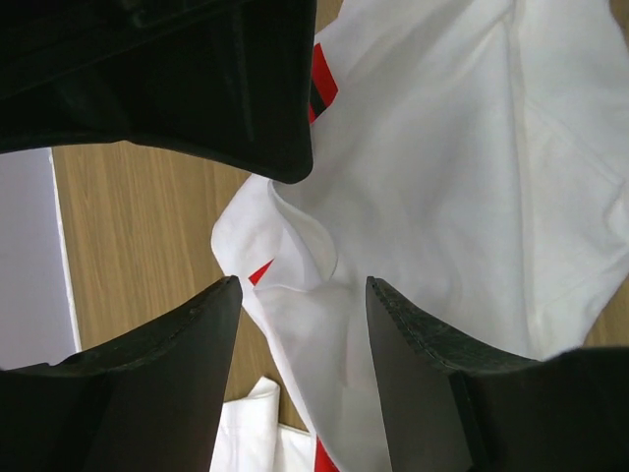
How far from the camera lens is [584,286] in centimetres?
17.3

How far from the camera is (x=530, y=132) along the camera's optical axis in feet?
0.582

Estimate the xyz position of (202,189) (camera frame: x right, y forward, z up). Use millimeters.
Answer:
(-91, 306, 42)

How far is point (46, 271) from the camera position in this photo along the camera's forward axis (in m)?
0.446

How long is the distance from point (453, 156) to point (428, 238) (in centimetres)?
4.1

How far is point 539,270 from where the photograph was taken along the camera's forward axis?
18.2 cm

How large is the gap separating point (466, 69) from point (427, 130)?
3.3 cm

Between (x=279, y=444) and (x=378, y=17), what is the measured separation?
0.290 metres

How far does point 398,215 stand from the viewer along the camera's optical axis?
0.626 ft

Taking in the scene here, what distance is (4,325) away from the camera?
411mm

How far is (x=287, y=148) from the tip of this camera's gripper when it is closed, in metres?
0.051

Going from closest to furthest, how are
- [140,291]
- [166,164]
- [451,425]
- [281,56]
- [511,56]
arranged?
[451,425] → [281,56] → [511,56] → [166,164] → [140,291]

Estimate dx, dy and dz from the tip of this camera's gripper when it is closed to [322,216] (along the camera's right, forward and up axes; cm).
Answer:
(0.9, 4.7, 2.9)

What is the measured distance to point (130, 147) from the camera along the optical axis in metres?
0.352

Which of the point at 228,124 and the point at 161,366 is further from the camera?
the point at 228,124

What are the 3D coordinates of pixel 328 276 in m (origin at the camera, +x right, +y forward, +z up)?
(0.006, 0.194, -0.018)

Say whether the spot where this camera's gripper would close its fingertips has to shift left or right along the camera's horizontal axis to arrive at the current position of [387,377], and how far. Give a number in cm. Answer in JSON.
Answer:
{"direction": "right", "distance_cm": 2.6}

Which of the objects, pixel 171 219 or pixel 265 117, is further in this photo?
pixel 171 219

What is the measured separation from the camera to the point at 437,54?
18.1 centimetres

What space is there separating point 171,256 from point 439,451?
30.8cm

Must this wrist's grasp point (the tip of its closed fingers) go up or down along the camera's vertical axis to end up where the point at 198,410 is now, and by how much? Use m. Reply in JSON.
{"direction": "down", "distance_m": 0.028}

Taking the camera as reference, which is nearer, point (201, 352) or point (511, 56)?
point (201, 352)

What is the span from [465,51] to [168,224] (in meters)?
0.264

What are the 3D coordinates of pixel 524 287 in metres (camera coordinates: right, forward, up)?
(0.101, 0.186, -0.022)

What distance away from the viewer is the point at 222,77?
0.110 metres

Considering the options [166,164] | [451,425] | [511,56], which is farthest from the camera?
[166,164]

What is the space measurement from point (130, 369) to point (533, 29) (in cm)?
20.5
